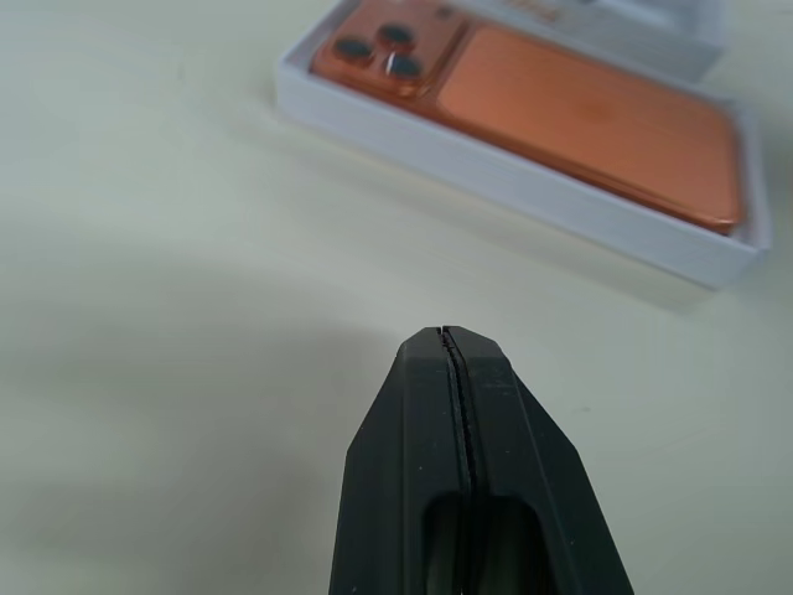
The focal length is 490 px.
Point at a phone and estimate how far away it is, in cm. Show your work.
Location: (461, 58)
Endpoints: (340, 25), (738, 177)
Size in the image = sqrt((738 - 340)^2 + (177 - 25)^2) = 426 px
True size: about 14.9 cm
Distance from the camera = focal length * true size / size in the image = 490 * 14.9 / 426 = 17.1 cm
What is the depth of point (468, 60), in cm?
17.3
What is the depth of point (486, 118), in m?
0.158
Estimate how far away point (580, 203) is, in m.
0.159
